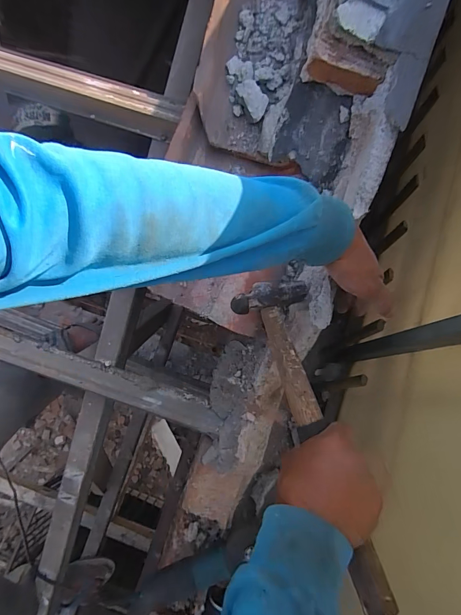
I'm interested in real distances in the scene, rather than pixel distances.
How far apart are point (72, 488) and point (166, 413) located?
0.26 m

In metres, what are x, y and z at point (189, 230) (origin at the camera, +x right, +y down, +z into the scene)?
(-0.029, -0.054, 0.248)

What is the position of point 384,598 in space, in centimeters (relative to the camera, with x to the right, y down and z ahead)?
(12.9, 24.4, 28.3)

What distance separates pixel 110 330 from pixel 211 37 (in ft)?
1.51

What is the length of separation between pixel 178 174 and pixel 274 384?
0.40m

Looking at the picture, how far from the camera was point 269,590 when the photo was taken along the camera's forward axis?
23.4 centimetres

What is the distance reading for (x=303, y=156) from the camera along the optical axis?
1.460ft

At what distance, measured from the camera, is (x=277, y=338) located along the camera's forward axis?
397 mm

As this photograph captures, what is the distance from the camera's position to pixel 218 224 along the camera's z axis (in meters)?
0.26

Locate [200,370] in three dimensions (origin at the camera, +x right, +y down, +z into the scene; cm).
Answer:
(-12.5, 25.7, 139.3)

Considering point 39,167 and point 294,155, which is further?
point 294,155

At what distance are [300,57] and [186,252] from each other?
1.131 feet

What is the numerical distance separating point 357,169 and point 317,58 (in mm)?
124

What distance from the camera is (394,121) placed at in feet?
1.25

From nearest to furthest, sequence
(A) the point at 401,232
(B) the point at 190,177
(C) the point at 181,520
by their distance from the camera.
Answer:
(B) the point at 190,177, (A) the point at 401,232, (C) the point at 181,520

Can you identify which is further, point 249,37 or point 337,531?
point 249,37

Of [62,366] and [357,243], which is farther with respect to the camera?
[62,366]

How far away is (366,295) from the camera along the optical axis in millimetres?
347

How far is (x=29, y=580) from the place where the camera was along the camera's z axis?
660 millimetres

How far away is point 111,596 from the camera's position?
100.0 cm

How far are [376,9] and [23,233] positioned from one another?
0.40 m

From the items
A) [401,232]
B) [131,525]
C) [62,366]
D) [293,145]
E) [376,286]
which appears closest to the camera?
[376,286]

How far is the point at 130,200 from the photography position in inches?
8.64
